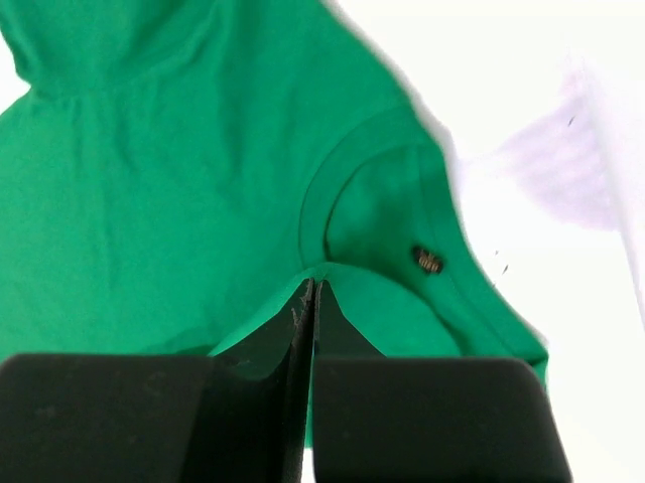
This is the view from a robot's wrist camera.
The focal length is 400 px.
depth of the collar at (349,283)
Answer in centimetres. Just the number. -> 23.1
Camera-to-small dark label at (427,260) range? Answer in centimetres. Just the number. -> 22.0
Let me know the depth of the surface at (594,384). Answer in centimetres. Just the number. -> 21.2
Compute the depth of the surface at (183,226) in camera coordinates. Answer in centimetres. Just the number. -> 28.1
